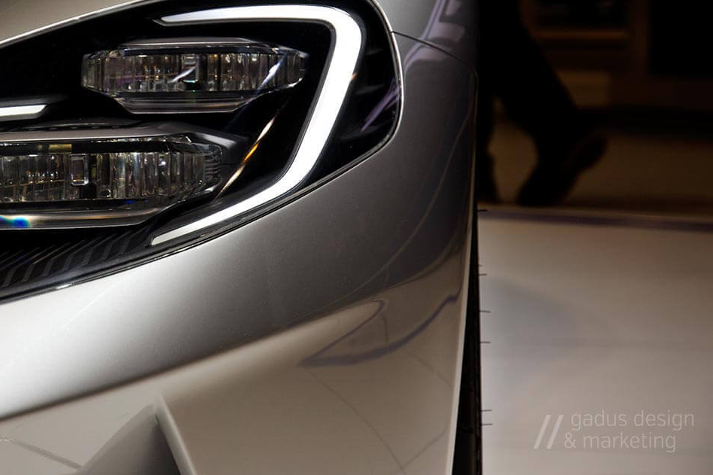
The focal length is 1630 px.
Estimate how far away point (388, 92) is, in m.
1.371
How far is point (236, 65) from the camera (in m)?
1.371
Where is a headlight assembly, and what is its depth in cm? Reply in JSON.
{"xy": [97, 147], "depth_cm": 135.5}
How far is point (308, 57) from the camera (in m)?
1.374
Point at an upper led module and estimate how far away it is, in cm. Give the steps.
Pixel: (190, 73)
Opposite edges: (83, 77), (303, 68)
Span in the image = √((303 - 83)² + (77 - 68)²) = 220 px
Actual span ≈ 18.6 cm
Distance from the camera = focal length · actual span / span in the image = 1630 · 18.6 / 220 = 137.8 cm
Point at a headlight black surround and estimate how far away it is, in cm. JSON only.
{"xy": [50, 79], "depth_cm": 139.3}
